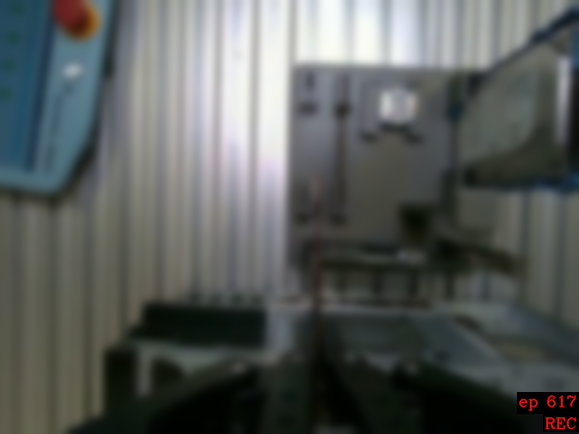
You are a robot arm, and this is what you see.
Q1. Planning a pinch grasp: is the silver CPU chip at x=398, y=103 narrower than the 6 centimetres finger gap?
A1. Yes

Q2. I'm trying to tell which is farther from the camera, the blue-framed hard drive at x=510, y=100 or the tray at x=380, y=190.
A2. The tray

